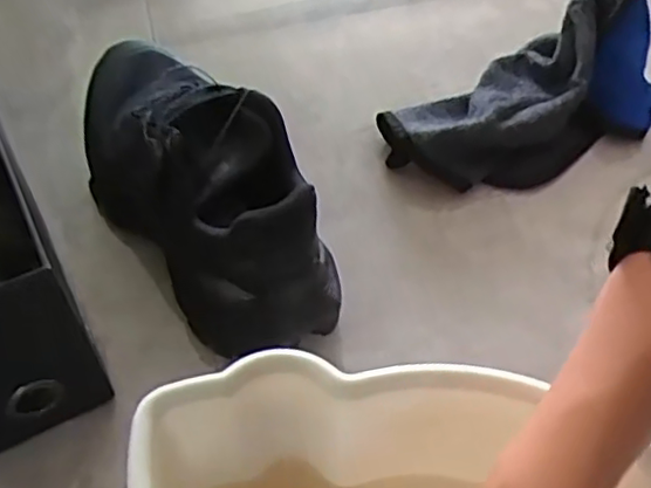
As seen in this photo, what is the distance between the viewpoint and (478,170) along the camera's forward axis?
20.71 inches

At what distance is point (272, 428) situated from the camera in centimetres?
33.9

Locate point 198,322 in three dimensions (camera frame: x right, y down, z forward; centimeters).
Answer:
(-7.5, 4.6, 43.5)

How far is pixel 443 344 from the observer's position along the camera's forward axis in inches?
17.73

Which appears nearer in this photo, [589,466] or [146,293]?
[589,466]

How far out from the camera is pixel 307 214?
0.385m

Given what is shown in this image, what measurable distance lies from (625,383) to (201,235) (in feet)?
0.739

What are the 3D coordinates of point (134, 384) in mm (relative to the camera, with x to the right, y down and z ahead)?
(-111, 82, 426)

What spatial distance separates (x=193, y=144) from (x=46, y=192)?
0.485ft

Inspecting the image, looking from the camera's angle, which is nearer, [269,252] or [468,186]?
[269,252]

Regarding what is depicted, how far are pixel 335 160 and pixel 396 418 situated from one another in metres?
0.255

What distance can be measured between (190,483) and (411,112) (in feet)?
1.023

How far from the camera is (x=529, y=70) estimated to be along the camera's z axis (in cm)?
56.6

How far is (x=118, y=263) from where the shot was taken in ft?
1.671

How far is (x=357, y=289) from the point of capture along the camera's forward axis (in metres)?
0.463

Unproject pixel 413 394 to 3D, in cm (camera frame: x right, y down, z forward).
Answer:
(3.7, 6.4, 31.1)

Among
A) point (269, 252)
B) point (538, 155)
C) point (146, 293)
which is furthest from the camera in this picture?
point (538, 155)

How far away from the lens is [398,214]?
507 millimetres

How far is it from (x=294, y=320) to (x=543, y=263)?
188mm

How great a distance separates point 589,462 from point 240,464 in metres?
0.168

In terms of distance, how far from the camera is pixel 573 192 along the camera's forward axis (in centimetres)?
53.0

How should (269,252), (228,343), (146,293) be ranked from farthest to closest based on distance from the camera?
1. (146,293)
2. (228,343)
3. (269,252)

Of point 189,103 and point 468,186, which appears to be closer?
point 189,103
